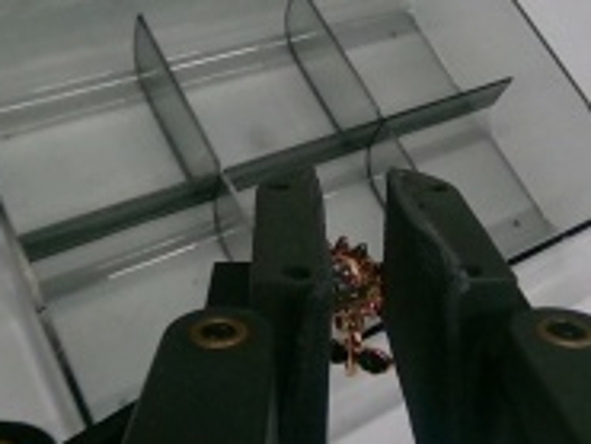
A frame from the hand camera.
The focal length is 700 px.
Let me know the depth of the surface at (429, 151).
25.4 cm.

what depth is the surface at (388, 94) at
26.0 cm.

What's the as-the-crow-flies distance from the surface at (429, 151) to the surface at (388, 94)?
2.7 cm.

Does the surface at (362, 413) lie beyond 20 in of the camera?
No.

